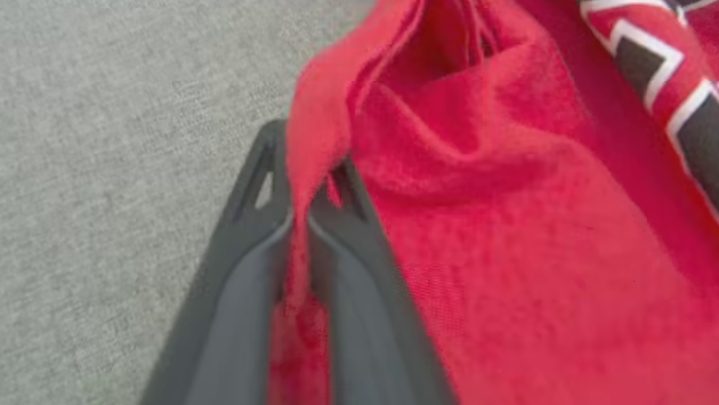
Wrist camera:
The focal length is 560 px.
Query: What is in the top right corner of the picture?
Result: It is a piece of patterned material in black, white and red.
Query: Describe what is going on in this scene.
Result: A dark two-fingered gripper is closed around a fold of red cloth. The cloth lies on a light grey woven surface, with wrinkles near the pinched part. A strip with a black, white and red zigzag pattern is partly visible as well.
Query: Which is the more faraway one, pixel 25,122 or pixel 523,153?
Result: Pixel 25,122
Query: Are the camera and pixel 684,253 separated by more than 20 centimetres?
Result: No
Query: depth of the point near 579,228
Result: 12.6 centimetres
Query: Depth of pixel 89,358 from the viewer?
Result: 13.1 centimetres
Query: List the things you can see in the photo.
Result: gripper fingers, red cloth, patterned material, grey surface
